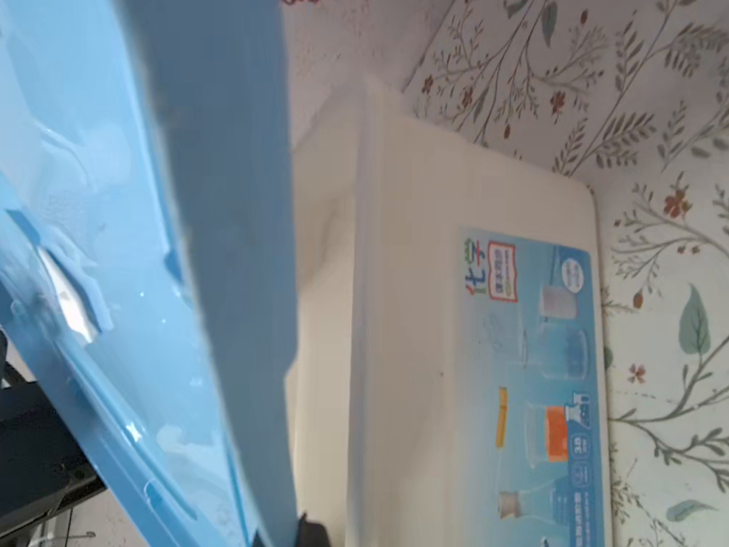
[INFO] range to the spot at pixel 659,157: 0.296 m
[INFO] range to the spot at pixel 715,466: 0.257 m
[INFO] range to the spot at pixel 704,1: 0.284 m
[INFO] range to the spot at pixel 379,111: 0.231 m
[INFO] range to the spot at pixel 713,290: 0.265 m
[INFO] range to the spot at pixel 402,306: 0.229 m
